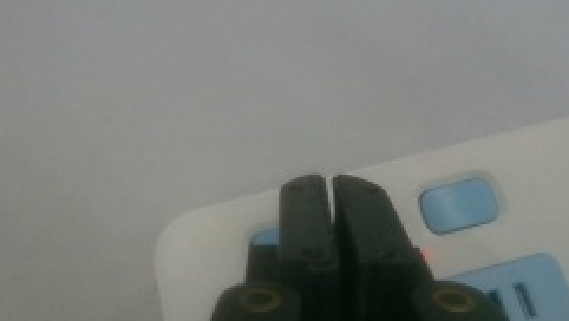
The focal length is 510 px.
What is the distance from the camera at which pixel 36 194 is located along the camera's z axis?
0.513ft

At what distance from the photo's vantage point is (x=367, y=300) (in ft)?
0.247

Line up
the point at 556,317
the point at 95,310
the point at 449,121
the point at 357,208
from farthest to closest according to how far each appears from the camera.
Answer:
the point at 449,121
the point at 95,310
the point at 556,317
the point at 357,208

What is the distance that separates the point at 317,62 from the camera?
173mm

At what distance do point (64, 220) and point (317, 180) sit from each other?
0.300 ft

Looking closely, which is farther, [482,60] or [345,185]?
[482,60]

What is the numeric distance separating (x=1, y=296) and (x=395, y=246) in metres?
0.123

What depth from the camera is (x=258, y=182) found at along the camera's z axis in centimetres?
15.8

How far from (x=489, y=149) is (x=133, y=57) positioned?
116 millimetres

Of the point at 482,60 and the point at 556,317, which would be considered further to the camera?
the point at 482,60

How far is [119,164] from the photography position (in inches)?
6.30

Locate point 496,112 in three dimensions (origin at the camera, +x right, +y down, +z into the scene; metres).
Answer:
(0.068, -0.015, 0.165)

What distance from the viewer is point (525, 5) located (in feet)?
0.589

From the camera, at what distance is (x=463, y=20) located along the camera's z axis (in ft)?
0.584

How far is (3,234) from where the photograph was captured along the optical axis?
15.2 centimetres

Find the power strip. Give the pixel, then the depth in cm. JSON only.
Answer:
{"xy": [539, 256], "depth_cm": 11.8}

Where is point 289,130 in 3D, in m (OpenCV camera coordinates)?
(0.002, -0.009, 0.164)

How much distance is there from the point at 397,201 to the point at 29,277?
0.352ft
